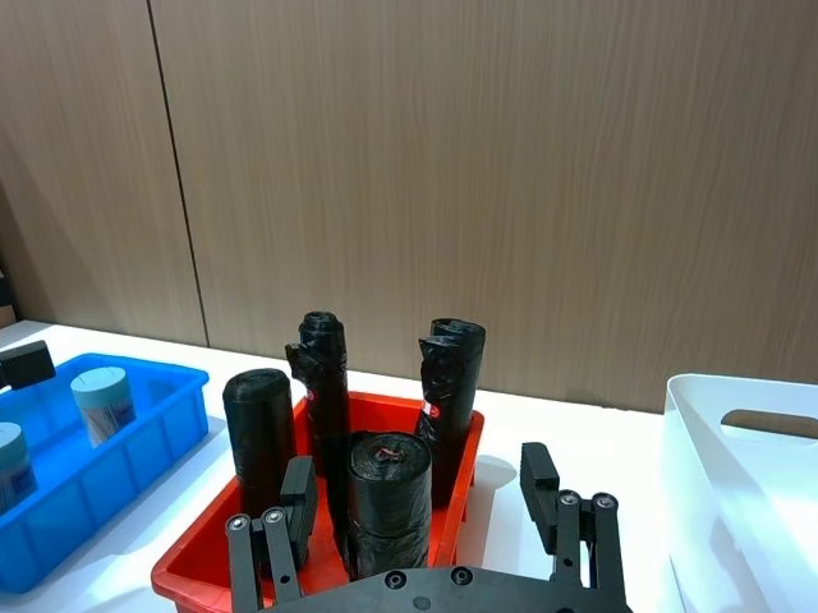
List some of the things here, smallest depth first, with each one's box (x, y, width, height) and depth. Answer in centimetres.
- black plastic bag roll: [348, 433, 84, 147], 25.9 cm
- black plastic bag roll: [222, 369, 73, 148], 33.0 cm
- red plastic bin: [152, 392, 332, 221], 33.3 cm
- blue plastic bin: [0, 354, 208, 240], 40.5 cm
- black plastic bag roll: [415, 318, 71, 188], 41.4 cm
- white plastic basket: [663, 374, 155, 239], 43.8 cm
- black plastic bag roll: [285, 312, 65, 245], 44.4 cm
- container with teal lid: [70, 367, 65, 80], 48.9 cm

